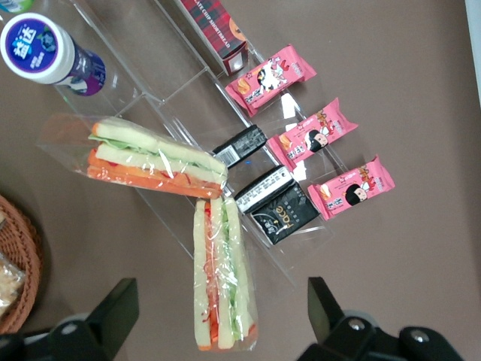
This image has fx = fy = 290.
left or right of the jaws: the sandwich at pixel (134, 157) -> left
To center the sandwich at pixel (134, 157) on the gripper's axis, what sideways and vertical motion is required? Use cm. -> left: 8.5, then up: 6.1
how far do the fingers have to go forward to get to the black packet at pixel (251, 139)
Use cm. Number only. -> 19.2
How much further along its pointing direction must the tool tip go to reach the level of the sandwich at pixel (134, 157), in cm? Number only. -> 10.1
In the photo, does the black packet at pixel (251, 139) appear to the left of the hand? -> No
